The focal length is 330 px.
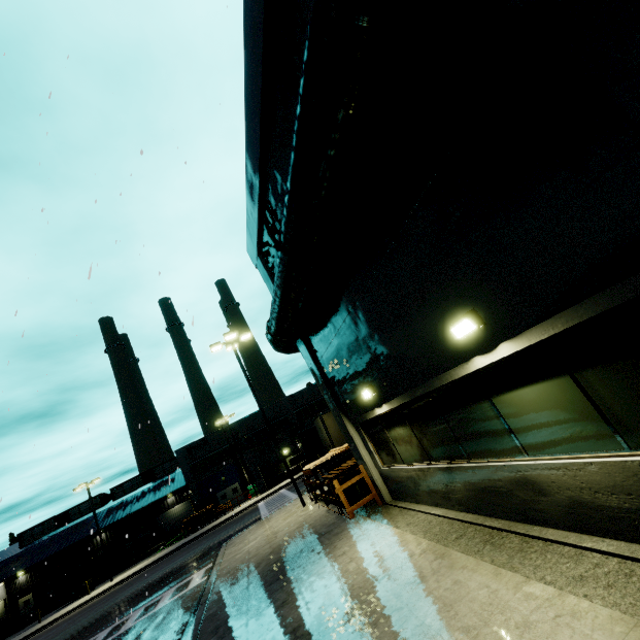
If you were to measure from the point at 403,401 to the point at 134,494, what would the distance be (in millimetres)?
55249

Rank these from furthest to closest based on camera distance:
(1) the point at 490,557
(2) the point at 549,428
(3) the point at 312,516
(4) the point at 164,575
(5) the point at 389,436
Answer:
(4) the point at 164,575 → (3) the point at 312,516 → (5) the point at 389,436 → (1) the point at 490,557 → (2) the point at 549,428

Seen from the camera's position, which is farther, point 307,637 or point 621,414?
point 307,637

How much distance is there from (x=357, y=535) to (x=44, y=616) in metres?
49.6

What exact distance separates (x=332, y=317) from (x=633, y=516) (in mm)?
6867

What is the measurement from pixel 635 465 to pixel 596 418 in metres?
0.54

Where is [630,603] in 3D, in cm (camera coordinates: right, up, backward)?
(309, -283, -330)

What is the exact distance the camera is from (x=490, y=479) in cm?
579

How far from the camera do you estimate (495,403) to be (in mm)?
5198

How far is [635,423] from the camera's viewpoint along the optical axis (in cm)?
352

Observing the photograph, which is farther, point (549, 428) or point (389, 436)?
point (389, 436)

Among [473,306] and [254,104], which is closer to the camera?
[473,306]

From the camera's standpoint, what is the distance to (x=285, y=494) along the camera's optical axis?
2855 centimetres

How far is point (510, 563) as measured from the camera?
479 cm

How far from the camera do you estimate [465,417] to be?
598 cm

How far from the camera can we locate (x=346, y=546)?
834cm

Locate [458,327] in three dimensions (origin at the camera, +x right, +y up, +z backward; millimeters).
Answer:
(2035, -108, -4869)

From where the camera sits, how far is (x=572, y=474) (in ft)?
14.0

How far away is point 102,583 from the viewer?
3770cm

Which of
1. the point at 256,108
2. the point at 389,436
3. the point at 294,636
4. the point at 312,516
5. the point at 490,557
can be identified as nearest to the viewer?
the point at 490,557

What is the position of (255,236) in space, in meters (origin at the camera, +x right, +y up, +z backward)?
(-2.45, 3.15, -12.45)

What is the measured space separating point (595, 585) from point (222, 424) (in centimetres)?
4787

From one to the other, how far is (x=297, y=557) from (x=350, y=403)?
15.3 feet
